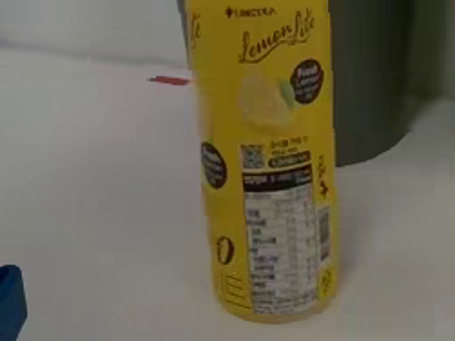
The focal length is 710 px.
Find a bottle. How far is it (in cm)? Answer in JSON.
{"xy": [258, 24], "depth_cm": 28.7}
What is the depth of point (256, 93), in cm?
29.6
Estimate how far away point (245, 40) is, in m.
0.289
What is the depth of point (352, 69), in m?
0.475
